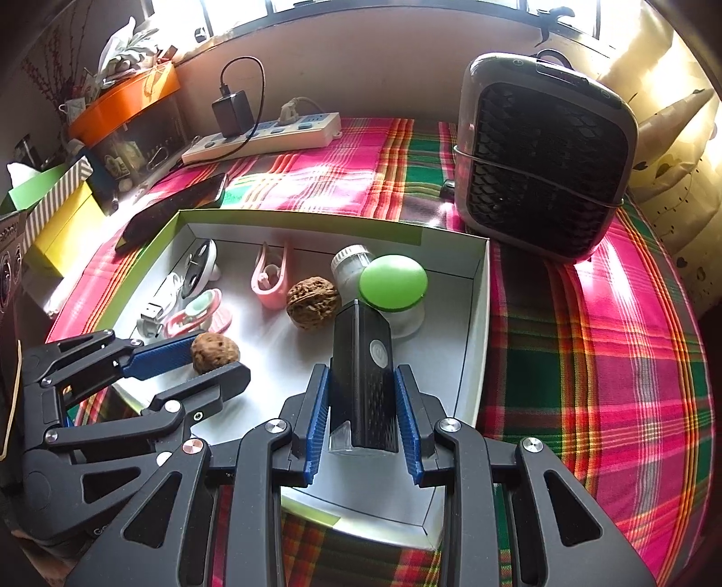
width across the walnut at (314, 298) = 29mm.
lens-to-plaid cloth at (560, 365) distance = 127mm.
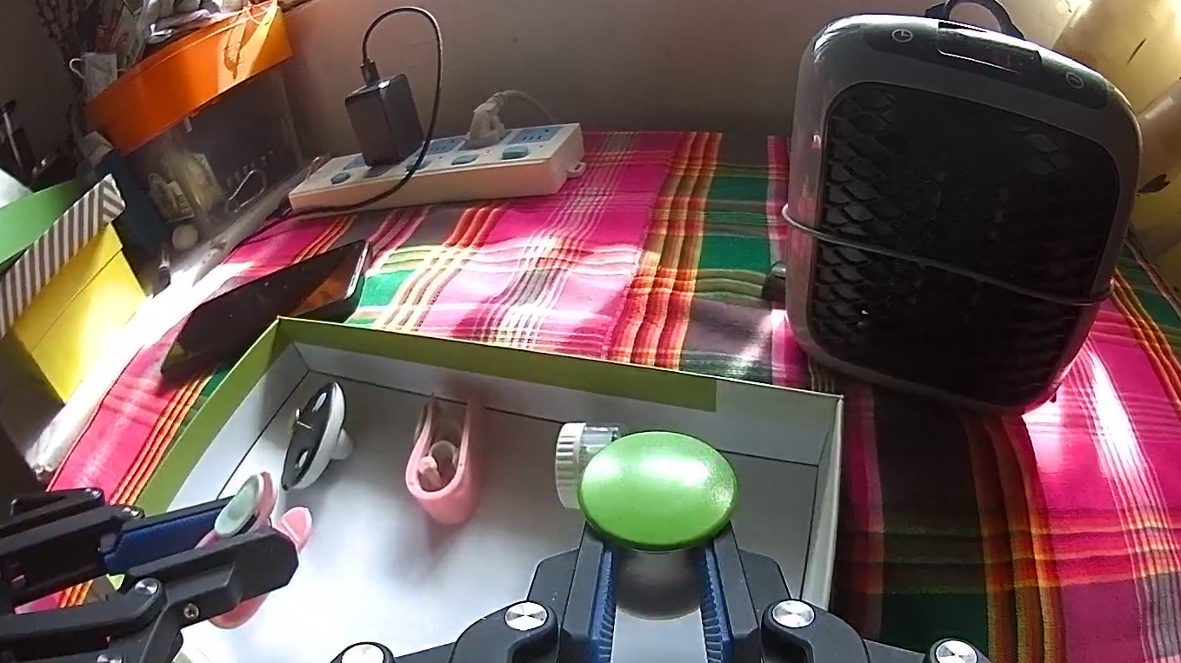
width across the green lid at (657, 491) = 32mm.
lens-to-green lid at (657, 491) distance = 107mm.
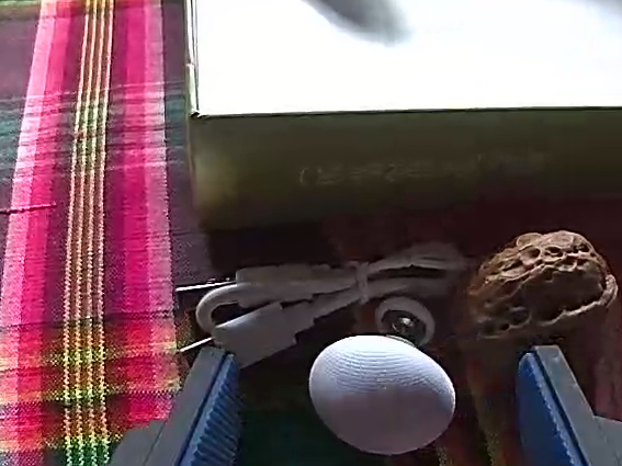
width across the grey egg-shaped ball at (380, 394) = 25mm.
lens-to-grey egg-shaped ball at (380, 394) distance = 110mm.
